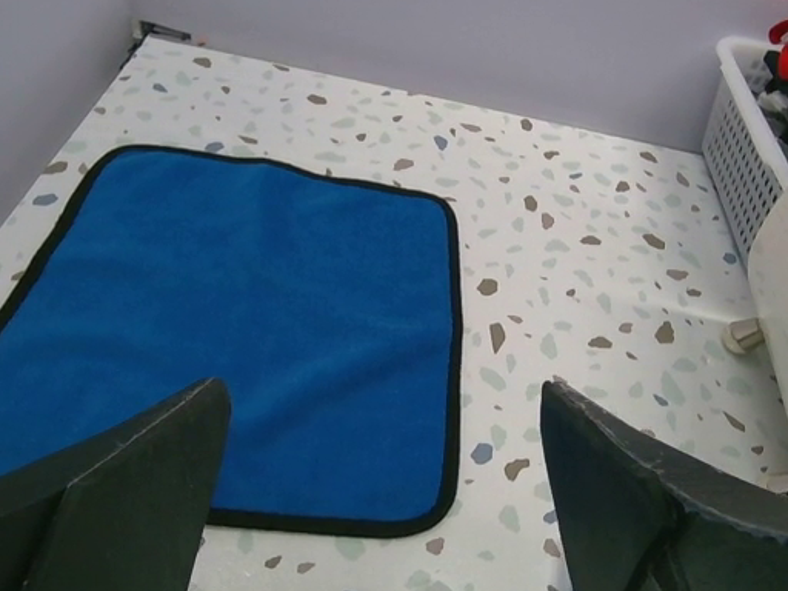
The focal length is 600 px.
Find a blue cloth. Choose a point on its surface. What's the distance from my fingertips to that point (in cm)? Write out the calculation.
Where the fingertips would meet: pixel (382, 395), depth ≈ 14.8 cm
Blue cloth: pixel (291, 283), depth ≈ 41.2 cm
Ahead = object depth − fingertip depth = 41.2 − 14.8 = 26.4 cm
Right of the fingertips ≈ -7.7 cm
Down from the fingertips ≈ -3.3 cm
Total distance = √(ahead² + right² + down²) = √(26.4² + (-7.7)² + (-3.3)²) = 27.7 cm
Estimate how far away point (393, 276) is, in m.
0.435
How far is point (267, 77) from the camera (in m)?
0.569
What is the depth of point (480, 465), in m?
0.359
